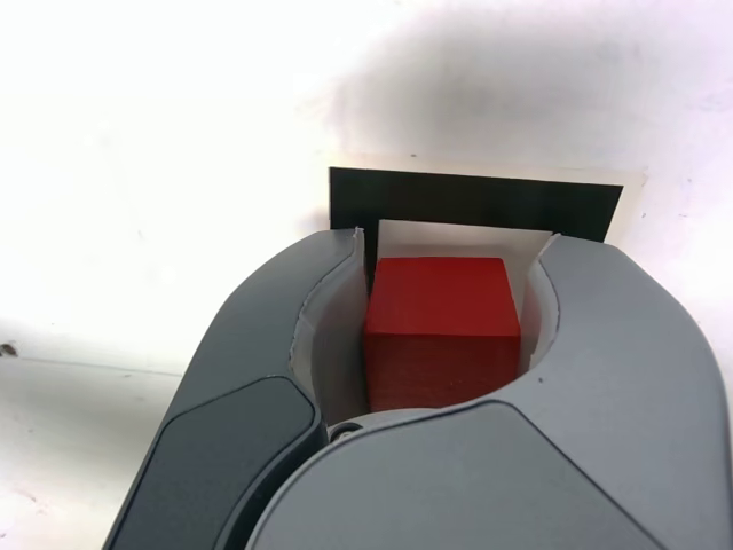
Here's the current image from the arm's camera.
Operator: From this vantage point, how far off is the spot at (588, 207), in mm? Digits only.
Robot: 151
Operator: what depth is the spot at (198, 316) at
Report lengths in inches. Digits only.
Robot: 7.7
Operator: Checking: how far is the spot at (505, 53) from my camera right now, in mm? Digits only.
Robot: 128
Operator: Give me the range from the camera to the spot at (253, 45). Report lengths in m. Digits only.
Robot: 0.134
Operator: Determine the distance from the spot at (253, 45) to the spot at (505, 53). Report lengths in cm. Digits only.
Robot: 7.5
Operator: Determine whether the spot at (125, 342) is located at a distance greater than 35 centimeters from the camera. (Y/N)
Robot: N
